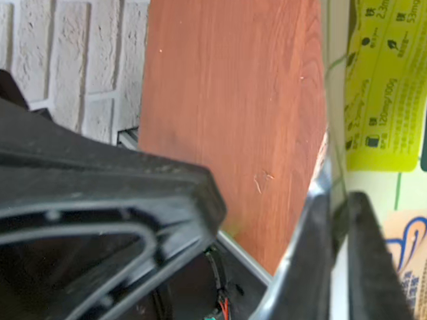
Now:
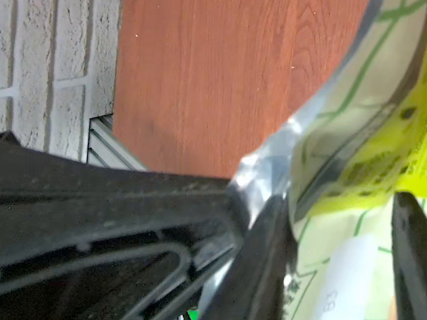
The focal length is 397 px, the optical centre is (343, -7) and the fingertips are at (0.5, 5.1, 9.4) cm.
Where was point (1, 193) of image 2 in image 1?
[2, 151]
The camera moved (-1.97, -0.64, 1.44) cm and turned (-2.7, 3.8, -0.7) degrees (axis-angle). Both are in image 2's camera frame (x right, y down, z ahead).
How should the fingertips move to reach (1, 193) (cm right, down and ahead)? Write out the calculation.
Same point in image 1: (2, 151)
Lens distortion: small
With the camera's turn undone = (2, 151) rotated by (2.7, -3.8, 0.7) degrees = (-42, 134)
Shift in y = 134 - 193 = -59 px
Pixels from centre = 134 - (-7) = 141 px
Depth = (focal length * move down - pixels from centre * move ahead) / shift = (397 * (-0.64) - 141 * 1.44) / (-59) = (-254.08 - 203.04) / (-59) = -457.12 / (-59) = 7.7 cm
Right of the camera ≈ -6.7 cm
Down from the camera ≈ 3.7 cm
From the fingertips = (right, down, depth) - fingertips = (-6.7, 3.7, 7.7) - (0.5, 5.1, 9.4) = (-7.2, -1.4, -1.7) cm
Would the fingertips close on that exact spot? no
